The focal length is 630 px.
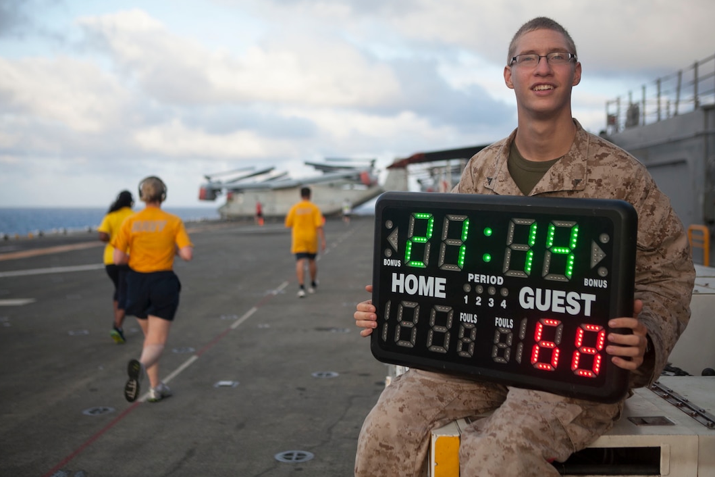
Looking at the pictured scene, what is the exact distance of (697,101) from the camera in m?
17.0

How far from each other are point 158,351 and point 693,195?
1591cm

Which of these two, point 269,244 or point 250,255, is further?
point 269,244

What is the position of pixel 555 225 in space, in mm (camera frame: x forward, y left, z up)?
(2393, -752, 50)

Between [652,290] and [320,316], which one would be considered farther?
[320,316]

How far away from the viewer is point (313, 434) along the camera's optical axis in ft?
17.0

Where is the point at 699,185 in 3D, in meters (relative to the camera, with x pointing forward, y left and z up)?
(16.99, -9.24, 1.43)

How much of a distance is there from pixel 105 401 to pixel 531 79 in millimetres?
5207

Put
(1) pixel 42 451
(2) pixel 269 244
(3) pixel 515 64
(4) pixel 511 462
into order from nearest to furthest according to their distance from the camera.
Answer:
(4) pixel 511 462
(3) pixel 515 64
(1) pixel 42 451
(2) pixel 269 244

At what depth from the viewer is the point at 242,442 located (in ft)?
16.5

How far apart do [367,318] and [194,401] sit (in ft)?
12.7

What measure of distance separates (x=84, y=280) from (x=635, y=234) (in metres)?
16.1

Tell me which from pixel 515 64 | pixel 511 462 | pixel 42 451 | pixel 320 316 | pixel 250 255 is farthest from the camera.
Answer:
pixel 250 255

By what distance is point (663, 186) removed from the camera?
1964 cm

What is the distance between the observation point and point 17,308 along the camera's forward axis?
1193 cm

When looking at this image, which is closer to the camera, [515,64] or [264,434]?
[515,64]

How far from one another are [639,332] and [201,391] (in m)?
5.05

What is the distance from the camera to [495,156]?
10.1ft

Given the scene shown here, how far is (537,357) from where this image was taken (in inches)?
96.5

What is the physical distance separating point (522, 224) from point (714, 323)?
247 centimetres

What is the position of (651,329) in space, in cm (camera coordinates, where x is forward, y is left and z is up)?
(244, -114, -35)

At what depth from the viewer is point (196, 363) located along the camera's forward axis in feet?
24.9

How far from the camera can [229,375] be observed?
23.0 ft
